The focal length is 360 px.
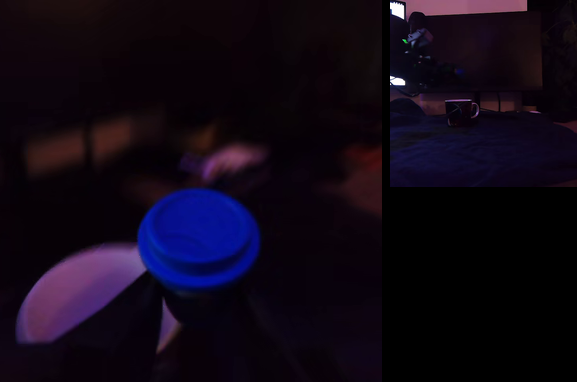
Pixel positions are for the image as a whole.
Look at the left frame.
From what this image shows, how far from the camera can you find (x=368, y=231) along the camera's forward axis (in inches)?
13.59

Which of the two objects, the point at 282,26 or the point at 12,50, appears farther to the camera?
the point at 282,26

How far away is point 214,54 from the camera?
386 mm

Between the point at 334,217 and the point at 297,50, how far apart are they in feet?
0.736

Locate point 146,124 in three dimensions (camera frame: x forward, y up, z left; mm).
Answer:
(514, 95, 63)

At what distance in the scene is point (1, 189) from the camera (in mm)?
405

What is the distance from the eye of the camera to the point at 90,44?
303mm

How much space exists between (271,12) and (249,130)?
16.9 centimetres

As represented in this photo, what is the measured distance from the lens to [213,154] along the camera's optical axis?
47.7cm

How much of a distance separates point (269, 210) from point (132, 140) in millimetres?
236

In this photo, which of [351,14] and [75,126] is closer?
[75,126]

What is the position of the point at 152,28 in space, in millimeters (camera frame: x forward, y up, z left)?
(333, 149, 35)

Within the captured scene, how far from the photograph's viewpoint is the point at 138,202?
1.301 ft

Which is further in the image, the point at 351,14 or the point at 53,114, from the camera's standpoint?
the point at 351,14

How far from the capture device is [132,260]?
0.216 metres

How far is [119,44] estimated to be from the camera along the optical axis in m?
0.319

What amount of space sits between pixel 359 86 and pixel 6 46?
1.471 feet
